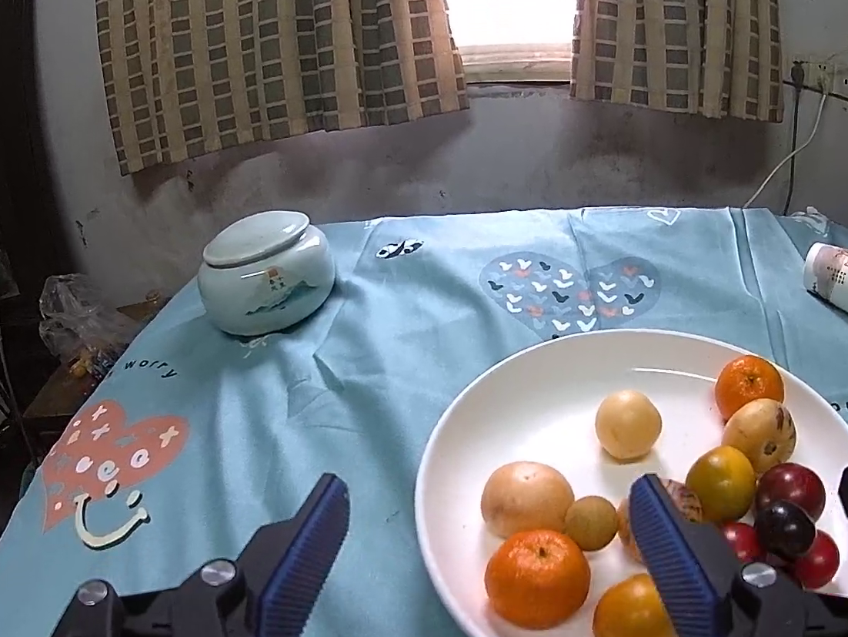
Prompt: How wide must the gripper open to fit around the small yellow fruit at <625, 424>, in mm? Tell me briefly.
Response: Looks like 37 mm.

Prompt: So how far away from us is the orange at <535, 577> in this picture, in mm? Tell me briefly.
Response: I'd estimate 174 mm.

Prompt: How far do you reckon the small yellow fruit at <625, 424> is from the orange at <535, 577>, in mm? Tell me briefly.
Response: Approximately 109 mm.

